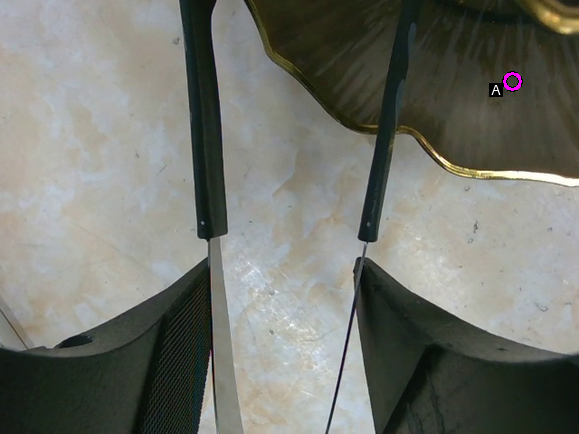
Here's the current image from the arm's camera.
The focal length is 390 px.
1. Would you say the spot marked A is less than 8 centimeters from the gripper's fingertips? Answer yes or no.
No.
